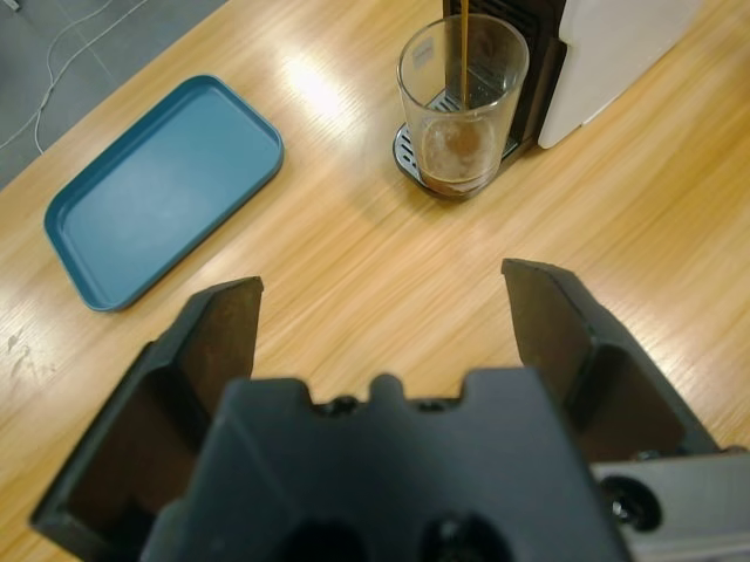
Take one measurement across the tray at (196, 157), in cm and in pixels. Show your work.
Actual size ≈ 24.2 cm
Edges: (68, 271), (251, 108)
Size in pixels = sqrt((251 - 68)^2 + (271 - 108)^2) = 245 px
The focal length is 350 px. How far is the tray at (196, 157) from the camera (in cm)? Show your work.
Depth = focal length * actual size / size in pixels = 350 * 24.2 / 245 = 34.6 cm
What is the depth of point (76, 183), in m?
0.363
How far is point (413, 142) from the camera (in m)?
0.240
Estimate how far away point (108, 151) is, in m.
0.363
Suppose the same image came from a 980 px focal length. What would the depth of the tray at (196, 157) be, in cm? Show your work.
Depth = focal length * actual size / size in pixels = 980 * 24.2 / 245 = 96.8 cm
